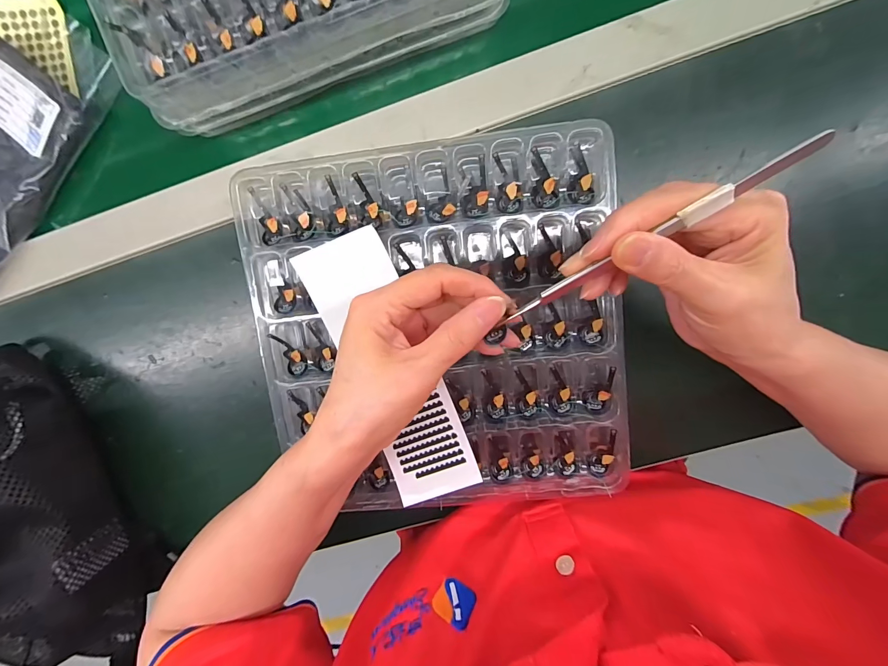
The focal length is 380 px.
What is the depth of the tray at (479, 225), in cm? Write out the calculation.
Edge pixels: (251, 307), (621, 307)
Actual size across the line of sight ≈ 26.6 cm
Size in pixels = 621 - 251 = 370 px
Depth = focal length · actual size / size in pixels = 380 · 26.6 / 370 = 27.3 cm
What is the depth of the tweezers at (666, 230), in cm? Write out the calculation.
Edge pixels: (497, 327), (836, 131)
Actual size across the line of sight ≈ 18.3 cm
Size in pixels = √((836 - 497)² + (327 - 131)²) = 392 px
Depth = focal length · actual size / size in pixels = 380 · 18.3 / 392 = 17.7 cm
